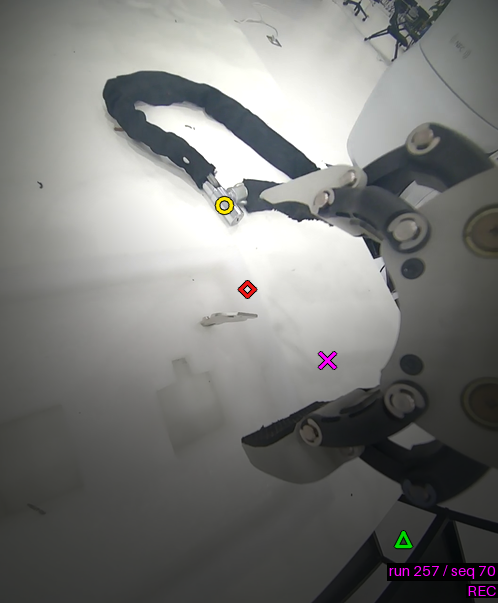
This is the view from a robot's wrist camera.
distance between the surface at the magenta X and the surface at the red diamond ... 11 cm
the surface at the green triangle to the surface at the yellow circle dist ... 155 cm
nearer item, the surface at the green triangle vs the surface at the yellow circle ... The surface at the yellow circle
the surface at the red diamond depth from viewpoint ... 22 cm
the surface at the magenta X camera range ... 24 cm
